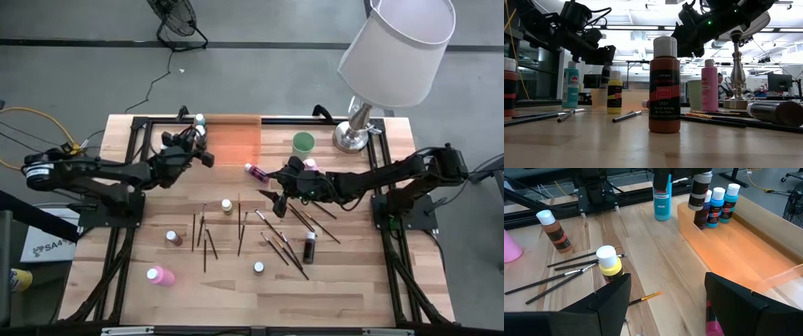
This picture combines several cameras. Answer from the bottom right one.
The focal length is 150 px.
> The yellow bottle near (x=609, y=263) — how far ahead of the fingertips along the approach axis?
10.3 cm.
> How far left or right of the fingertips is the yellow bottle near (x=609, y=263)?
7.9 cm left.
